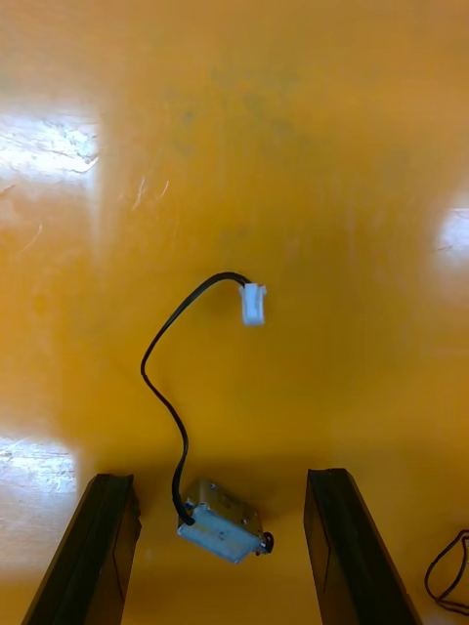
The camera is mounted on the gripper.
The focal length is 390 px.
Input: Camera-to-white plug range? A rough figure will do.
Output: 0.09 m.
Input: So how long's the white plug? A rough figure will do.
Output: 0.01 m.
